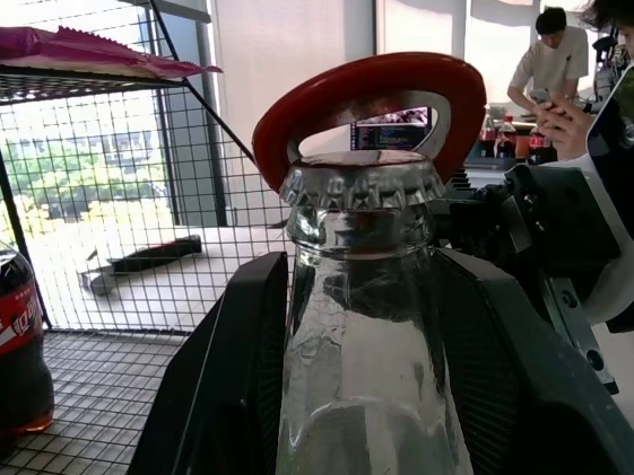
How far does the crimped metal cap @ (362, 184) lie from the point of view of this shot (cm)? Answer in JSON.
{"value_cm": 8.0}
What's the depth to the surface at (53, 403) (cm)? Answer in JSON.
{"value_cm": 28.8}
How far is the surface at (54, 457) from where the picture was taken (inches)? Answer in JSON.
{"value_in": 10.2}
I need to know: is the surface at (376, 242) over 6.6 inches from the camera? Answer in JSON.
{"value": false}
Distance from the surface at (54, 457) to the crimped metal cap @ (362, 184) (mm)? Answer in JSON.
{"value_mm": 278}
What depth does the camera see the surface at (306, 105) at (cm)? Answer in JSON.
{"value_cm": 8.0}
